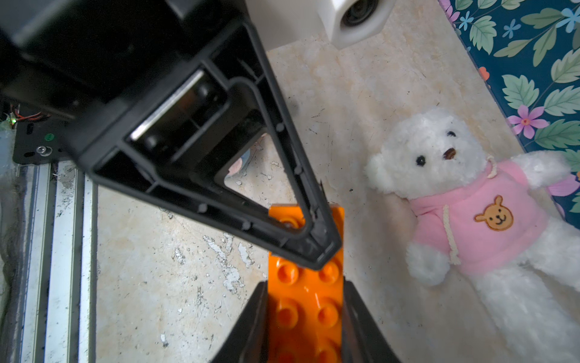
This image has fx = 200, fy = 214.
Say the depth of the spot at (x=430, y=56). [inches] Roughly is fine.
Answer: The depth is 17 in.
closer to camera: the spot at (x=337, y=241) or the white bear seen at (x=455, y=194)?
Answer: The spot at (x=337, y=241), by the look of it.
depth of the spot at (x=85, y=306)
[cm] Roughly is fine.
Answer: Looks like 23 cm.
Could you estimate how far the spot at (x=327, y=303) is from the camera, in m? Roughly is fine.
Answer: Around 0.08 m.
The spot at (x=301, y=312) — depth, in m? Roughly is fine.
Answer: 0.08 m or so.
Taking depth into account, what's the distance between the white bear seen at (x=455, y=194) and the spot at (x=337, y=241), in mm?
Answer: Somewhere around 242 mm.
